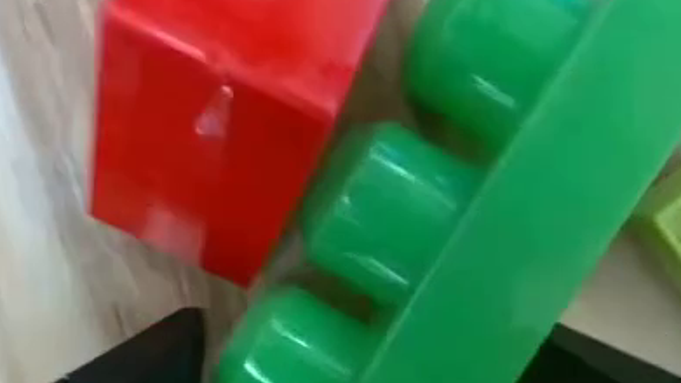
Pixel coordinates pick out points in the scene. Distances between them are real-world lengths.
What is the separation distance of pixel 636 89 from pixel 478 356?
0.041 meters

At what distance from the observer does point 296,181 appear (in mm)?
73

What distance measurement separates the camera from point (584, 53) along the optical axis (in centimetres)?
7.7

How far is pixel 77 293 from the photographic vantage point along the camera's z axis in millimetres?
106

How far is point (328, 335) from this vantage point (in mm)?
80

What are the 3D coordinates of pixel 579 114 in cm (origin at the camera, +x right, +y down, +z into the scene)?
(3.1, -1.0, 7.7)

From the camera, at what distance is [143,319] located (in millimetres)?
107

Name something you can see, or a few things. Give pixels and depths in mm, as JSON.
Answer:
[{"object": "red brick", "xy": [235, 84], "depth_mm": 66}, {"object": "green brick", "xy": [443, 286], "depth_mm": 77}]

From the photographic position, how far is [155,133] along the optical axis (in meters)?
0.070

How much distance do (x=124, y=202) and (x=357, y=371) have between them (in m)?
0.041

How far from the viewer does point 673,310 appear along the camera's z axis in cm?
11.4

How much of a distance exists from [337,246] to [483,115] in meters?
0.029

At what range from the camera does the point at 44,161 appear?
0.104 meters

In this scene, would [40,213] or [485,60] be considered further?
[40,213]

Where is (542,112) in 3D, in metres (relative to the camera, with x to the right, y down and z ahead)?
(0.026, -0.010, 0.077)

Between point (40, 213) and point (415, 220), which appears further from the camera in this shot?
point (40, 213)

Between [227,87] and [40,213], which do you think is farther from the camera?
[40,213]

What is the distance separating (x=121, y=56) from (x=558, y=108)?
5.5 cm
